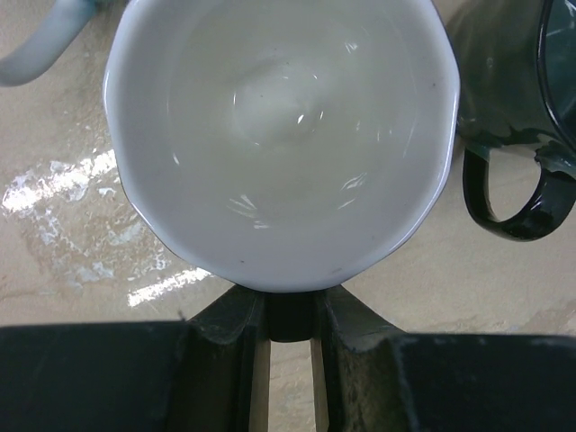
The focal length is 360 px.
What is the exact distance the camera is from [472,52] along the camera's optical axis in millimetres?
144

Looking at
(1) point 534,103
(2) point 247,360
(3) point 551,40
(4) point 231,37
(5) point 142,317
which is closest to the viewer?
(2) point 247,360

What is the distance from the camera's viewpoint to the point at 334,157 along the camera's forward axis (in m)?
0.10

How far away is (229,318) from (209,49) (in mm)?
67

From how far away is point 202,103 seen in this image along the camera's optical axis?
9.8 centimetres

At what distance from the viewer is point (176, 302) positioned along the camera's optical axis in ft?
0.71

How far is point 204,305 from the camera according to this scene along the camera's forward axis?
8.60 inches

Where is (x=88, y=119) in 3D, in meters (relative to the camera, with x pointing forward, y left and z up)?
(0.187, 0.110, 0.055)

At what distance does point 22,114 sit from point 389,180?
200 mm

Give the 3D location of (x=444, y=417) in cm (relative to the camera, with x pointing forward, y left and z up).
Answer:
(2.9, -1.2, -1.6)

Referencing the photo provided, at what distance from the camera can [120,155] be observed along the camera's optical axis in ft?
0.26

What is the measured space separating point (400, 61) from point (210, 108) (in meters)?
0.05

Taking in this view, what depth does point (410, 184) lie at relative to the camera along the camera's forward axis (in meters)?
0.09

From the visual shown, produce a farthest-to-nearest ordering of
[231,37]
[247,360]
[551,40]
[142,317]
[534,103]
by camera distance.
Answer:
[142,317], [551,40], [534,103], [231,37], [247,360]

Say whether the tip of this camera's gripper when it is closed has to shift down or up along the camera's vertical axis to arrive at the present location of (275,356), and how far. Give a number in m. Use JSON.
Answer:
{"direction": "down", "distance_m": 0.070}

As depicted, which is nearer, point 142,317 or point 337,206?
point 337,206

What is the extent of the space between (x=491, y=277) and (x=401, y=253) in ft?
0.20

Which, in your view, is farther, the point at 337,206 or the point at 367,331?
the point at 337,206

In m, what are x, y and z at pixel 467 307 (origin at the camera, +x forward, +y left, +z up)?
(0.225, -0.110, -0.055)

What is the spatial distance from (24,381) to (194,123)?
78 millimetres

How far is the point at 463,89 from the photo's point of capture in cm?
15.7

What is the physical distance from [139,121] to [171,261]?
14.0 centimetres

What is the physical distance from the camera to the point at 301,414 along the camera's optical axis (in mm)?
243

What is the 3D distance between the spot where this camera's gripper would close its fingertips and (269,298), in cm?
4.9

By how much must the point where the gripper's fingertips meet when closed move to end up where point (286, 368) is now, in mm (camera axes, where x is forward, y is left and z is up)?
(83, 4, -79)

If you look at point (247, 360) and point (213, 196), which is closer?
point (247, 360)

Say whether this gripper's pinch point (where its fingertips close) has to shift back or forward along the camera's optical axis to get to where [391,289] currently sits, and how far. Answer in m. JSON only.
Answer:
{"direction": "forward", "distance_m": 0.070}
